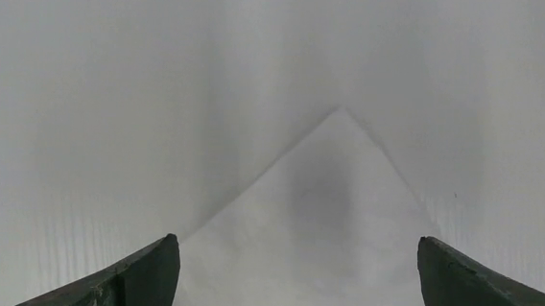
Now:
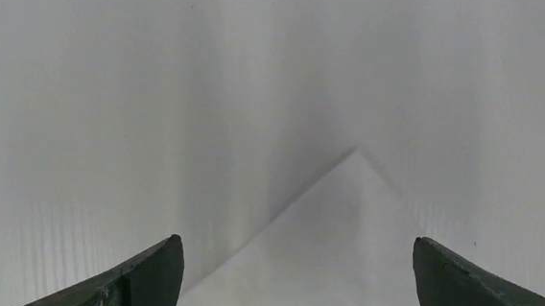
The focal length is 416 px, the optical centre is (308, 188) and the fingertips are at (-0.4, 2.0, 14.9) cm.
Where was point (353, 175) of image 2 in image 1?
[342, 136]
